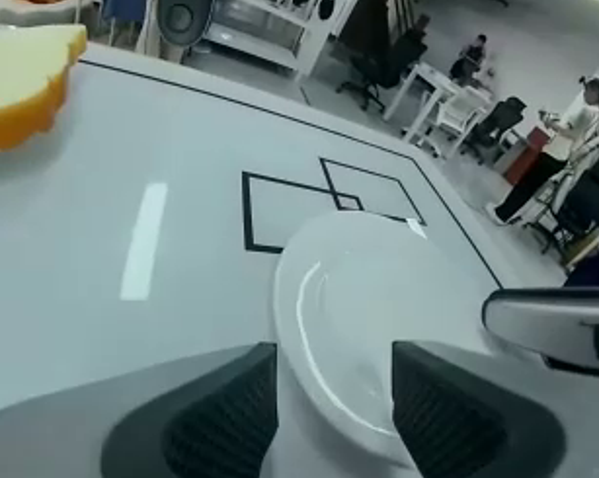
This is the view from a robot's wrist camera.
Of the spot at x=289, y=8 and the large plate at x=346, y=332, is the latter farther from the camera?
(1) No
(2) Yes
1
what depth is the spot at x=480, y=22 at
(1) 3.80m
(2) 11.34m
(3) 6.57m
1
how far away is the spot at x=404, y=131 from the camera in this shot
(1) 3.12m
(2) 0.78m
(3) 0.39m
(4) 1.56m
1
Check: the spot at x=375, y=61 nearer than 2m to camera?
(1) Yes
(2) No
2
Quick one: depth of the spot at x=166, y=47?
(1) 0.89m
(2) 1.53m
2
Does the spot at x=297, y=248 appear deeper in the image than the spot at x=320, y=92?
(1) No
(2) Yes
1
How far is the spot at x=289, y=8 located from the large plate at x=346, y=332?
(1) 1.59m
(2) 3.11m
2
